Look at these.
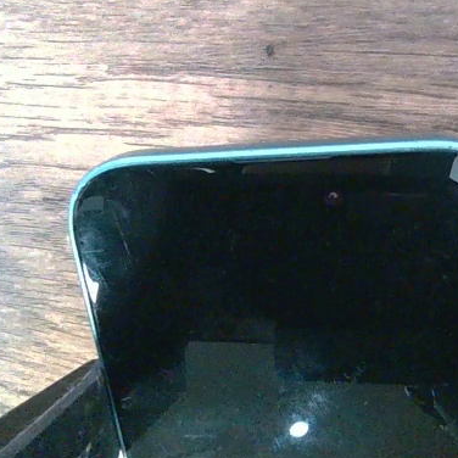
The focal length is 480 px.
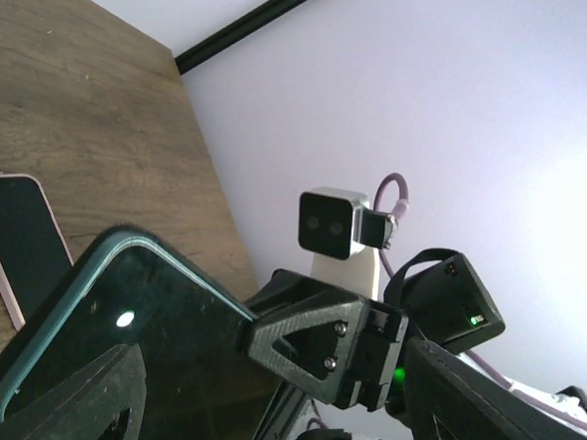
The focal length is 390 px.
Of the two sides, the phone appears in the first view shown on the right.
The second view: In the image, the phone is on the left.
